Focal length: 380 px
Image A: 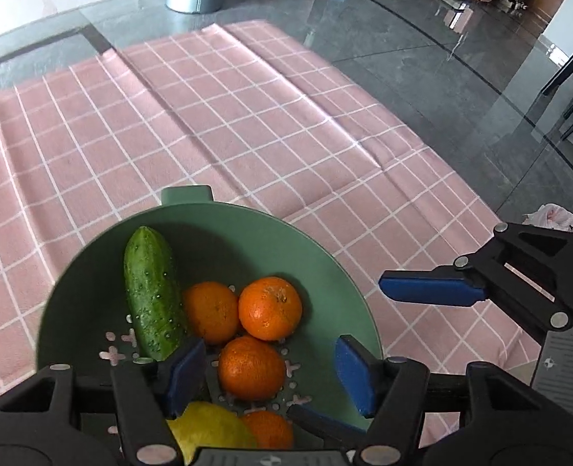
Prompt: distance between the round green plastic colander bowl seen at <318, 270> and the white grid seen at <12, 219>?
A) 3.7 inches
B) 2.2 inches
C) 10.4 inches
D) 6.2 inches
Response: C

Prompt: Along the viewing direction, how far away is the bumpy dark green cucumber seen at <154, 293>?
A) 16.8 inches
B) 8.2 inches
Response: B

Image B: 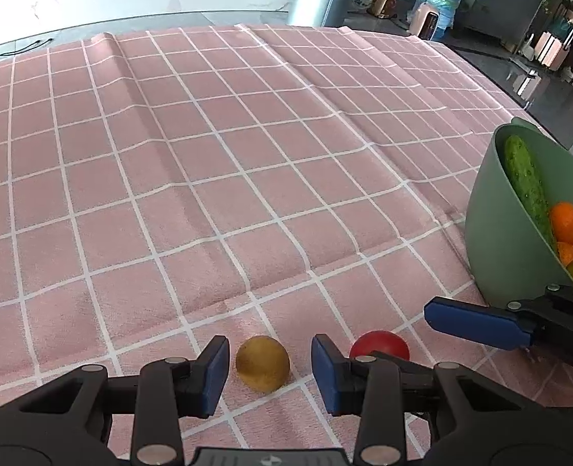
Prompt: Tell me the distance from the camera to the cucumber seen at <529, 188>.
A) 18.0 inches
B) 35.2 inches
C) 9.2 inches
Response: C

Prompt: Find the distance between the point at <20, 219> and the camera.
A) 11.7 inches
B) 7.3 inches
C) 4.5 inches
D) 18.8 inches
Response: B

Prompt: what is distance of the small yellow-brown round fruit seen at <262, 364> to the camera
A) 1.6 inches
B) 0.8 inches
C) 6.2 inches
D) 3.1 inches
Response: C

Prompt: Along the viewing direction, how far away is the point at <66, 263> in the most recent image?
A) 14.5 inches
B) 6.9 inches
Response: B

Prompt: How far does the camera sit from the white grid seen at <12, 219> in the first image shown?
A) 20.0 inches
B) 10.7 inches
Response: B

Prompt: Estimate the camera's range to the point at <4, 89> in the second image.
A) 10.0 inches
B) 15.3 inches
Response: A

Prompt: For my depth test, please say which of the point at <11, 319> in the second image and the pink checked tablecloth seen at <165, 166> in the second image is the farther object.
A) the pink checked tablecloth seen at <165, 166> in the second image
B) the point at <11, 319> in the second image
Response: A

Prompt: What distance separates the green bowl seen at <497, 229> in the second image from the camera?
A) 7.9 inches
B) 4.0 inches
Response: A

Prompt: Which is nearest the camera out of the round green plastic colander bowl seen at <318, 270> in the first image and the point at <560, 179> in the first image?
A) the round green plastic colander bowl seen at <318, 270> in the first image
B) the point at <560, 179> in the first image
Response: A

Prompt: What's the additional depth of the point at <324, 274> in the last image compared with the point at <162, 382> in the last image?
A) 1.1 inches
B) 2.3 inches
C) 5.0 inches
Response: C

